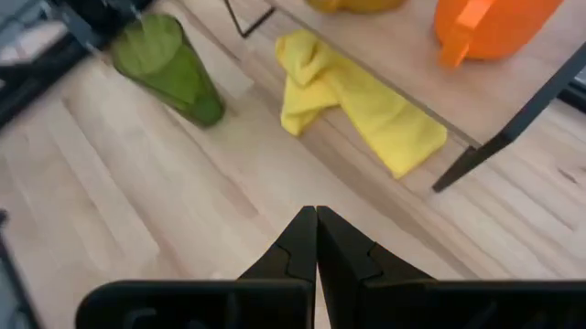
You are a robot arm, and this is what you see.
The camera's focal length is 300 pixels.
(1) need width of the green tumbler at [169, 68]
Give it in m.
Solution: 0.075
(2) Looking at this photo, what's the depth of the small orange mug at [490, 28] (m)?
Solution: 0.219
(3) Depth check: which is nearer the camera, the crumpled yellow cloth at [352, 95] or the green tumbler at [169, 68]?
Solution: green tumbler
